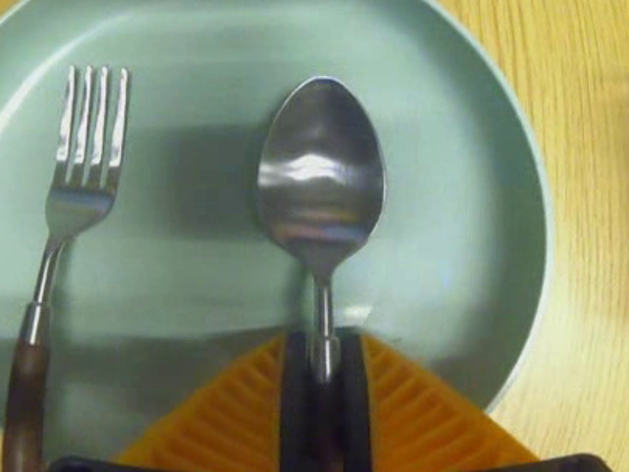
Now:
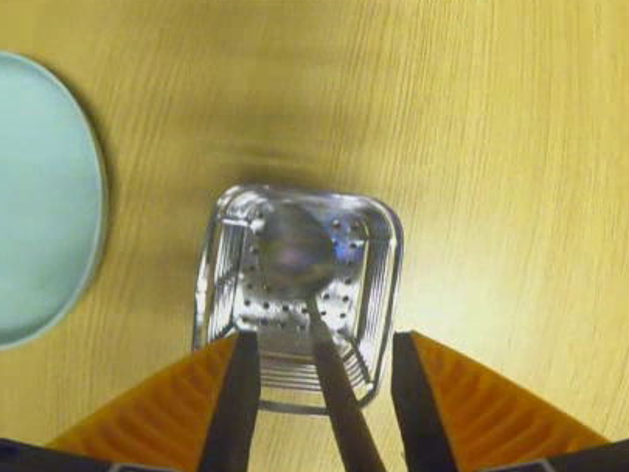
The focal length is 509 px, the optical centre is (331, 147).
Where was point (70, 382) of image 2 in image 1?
out of view
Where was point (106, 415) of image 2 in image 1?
on the gripper
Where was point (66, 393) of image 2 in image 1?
out of view
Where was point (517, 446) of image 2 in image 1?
on the gripper
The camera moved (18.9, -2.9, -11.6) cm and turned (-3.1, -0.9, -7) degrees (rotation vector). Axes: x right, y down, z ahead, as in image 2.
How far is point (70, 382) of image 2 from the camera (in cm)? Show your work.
Same point in image 1: out of view, so can't triangulate
Estimated depth ≈ 25.7 cm
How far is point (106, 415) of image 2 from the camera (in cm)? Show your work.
Same point in image 1: it moves with the camera, so can't triangulate
Estimated depth ≈ 9.1 cm
